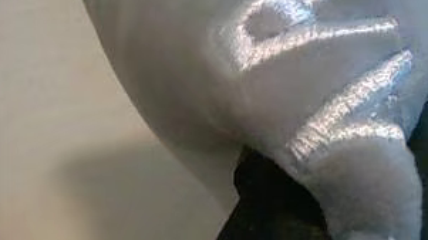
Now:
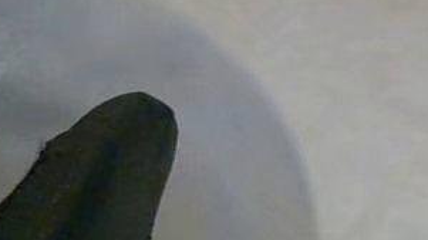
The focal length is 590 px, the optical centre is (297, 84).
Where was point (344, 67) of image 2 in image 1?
hidden
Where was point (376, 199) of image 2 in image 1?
hidden
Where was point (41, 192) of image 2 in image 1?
on the gripper
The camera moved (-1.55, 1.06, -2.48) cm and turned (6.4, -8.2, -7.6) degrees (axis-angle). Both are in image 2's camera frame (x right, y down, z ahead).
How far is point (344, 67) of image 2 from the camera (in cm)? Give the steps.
In image 1: hidden, so can't triangulate
Estimated depth ~ 62.4 cm
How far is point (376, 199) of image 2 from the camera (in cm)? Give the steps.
In image 1: hidden, so can't triangulate
Estimated depth ~ 43.3 cm
